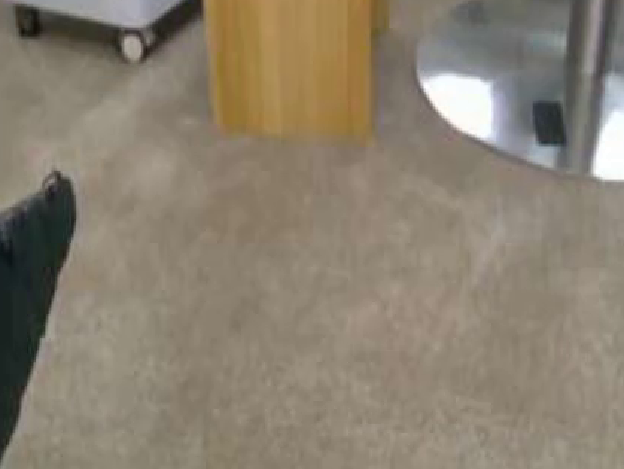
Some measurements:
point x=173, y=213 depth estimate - 96.6 cm
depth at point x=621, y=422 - 70.6 cm
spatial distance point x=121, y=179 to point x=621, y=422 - 68.6 cm
